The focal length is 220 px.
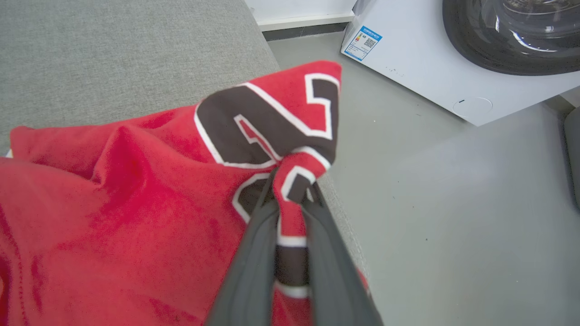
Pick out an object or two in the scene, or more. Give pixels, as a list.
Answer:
- thin bright red jersey garment (136,213)

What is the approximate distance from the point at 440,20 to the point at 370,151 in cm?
39.7

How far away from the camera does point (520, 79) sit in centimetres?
66.1

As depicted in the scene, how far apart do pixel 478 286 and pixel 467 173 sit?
0.401 metres

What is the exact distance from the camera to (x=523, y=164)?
92.7 cm

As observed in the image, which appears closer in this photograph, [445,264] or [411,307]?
[411,307]

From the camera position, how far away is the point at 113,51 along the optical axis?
0.173m

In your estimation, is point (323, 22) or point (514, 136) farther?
point (514, 136)

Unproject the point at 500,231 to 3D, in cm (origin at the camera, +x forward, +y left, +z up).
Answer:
(80.3, -79.4, -26.9)

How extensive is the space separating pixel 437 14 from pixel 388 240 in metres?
0.632

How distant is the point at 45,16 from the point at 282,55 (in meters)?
0.573

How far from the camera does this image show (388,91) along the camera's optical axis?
32.75 inches

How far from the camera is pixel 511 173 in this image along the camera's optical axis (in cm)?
92.1

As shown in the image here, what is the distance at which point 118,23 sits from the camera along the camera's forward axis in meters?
0.184

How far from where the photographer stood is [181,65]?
0.191 m

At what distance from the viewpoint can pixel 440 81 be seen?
758mm

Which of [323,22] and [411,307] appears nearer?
[411,307]

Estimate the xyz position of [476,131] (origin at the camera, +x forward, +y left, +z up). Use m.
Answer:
(0.935, -0.807, 0.127)
